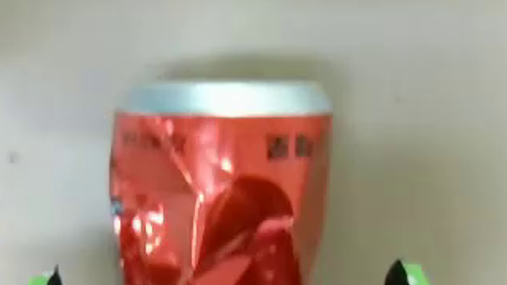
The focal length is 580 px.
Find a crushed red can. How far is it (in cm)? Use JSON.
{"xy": [217, 162], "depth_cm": 11.5}
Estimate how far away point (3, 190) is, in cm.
17.3
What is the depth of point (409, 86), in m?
0.154
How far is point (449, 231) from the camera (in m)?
0.157
